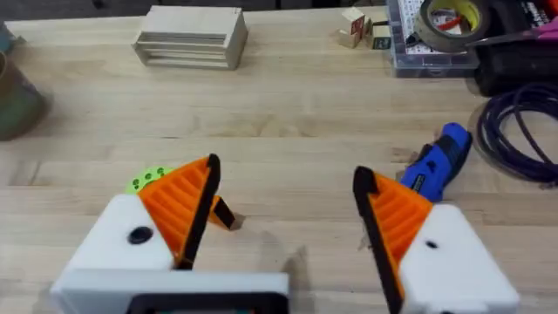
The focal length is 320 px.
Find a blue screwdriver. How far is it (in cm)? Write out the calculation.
Location: (436, 161)
Opposite edges: (422, 149), (458, 171)
Apparent size = √((458 − 422)² + (171 − 149)²) = 42 px
Actual size ≈ 5.4 cm
Depth = focal length × actual size / apparent size = 320 × 5.4 / 42 = 41.1 cm
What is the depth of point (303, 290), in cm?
39.7
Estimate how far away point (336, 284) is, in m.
0.40
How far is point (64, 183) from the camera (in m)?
0.50
